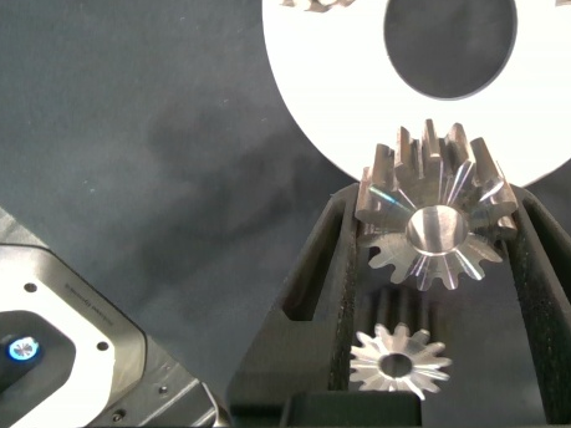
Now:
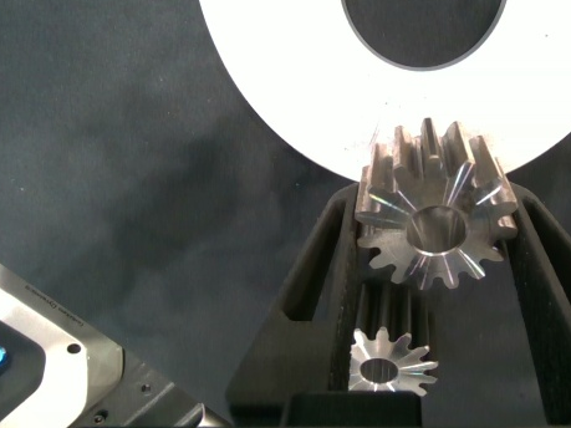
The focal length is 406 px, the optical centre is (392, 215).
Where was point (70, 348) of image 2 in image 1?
[99, 346]
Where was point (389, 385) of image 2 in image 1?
[406, 379]
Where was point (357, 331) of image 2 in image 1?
[379, 326]
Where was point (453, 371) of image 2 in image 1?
[459, 374]
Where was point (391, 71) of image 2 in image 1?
[418, 98]
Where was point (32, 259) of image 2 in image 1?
[89, 254]
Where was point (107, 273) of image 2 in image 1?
[153, 269]
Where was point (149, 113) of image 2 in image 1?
[211, 129]
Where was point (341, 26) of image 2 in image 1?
[381, 63]
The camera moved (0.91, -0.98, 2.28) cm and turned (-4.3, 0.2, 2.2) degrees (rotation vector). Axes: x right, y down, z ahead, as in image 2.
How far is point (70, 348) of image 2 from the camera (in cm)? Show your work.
Same point in image 1: (99, 346)
Lens distortion: small
Corrected for the turn = (99, 346) rotated by (4.3, -0.2, -2.2) degrees = (108, 324)
Parallax in x = 108 - 70 = 38 px
Pixels from centre = 108 - 392 = -284 px
Depth = (focal length · move right - pixels from centre · move ahead) / parallax = (406 · 0.91 - (-284) · 2.28) / 38 = (369.46 - (-647.52)) / 38 = 1016.98 / 38 = 26.8 cm
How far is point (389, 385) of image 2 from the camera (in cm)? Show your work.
Same point in image 1: (406, 379)
Lens distortion: small
Corrected for the turn = (406, 379) rotated by (4.3, -0.2, -2.2) degrees = (410, 344)
Parallax in y = 344 - 385 = -41 px
Pixels from centre = 344 - 215 = 129 px
Depth = (focal length · move down - pixels from centre · move ahead) / parallax = (406 · (-0.98) - 129 · 2.28) / (-41) = (-397.88 - 294.12) / (-41) = -692 / (-41) = 16.9 cm
